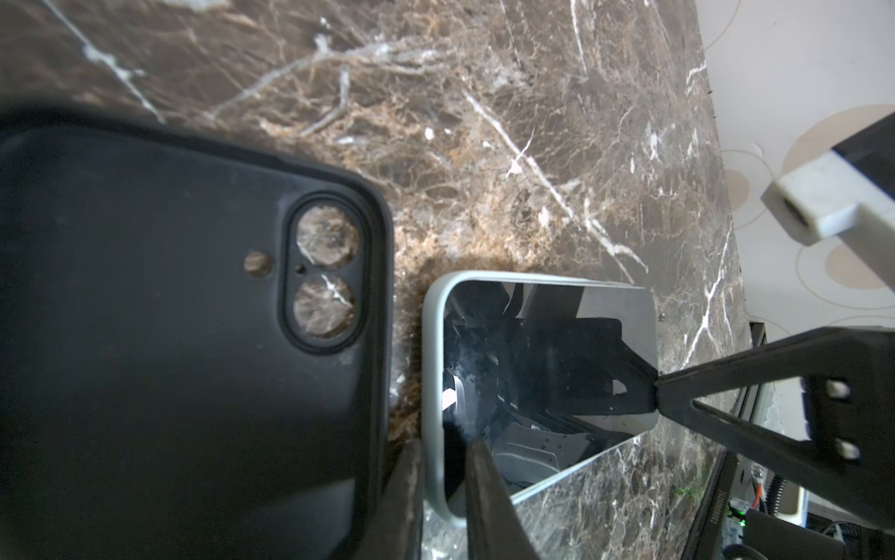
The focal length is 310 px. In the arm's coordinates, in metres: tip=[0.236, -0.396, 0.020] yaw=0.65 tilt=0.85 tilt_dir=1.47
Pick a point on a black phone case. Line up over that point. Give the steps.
Black phone case: at (194, 434)
Spot straight below the gripper: (441, 460)
Gap right in the image ≈ -0.059 m
Gap up in the image ≈ 0.017 m
Image right, in the arm's axes = (cos(yaw), sin(yaw)) = (cos(0.65), sin(0.65)) = (0.796, 0.605)
Image up, in the arm's axes = (-sin(yaw), cos(yaw)) = (-0.605, 0.796)
Move = gap right * image right + gap up * image up = -0.059 * (0.796, 0.605) + 0.017 * (-0.605, 0.796) = (-0.057, -0.022) m
Target = tip + move = (0.236, -0.396) + (-0.057, -0.022) = (0.179, -0.418) m
Length of the move = sqrt((-0.057)^2 + (-0.022)^2) = 0.061 m
Lined up before moving (within 0.02 m)? 0.061 >= 0.02, so no
